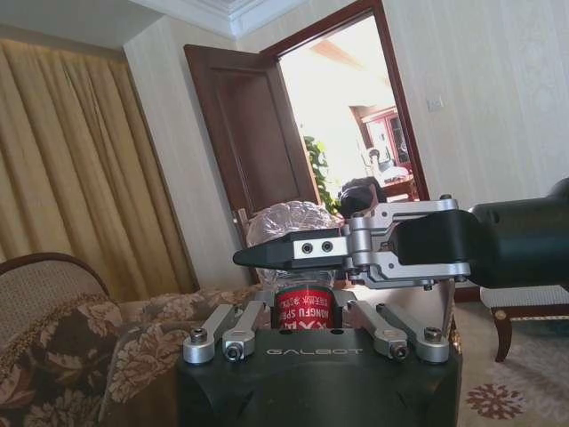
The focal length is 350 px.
the spot at pixel (40, 126) vs the spot at pixel (512, 406) nearer camera = The spot at pixel (512, 406)
depth of the spot at pixel (176, 149) = 7.4 feet
camera depth of the spot at pixel (54, 374) = 4.0 feet
spatial distance the spot at pixel (423, 163) to the spot at pixel (512, 406) = 4.6 feet
distance camera to the spot at pixel (340, 108) = 9.4 feet
the spot at pixel (40, 126) / the spot at pixel (176, 149) distance = 2.7 feet
estimated depth of the spot at pixel (423, 163) = 7.3 feet
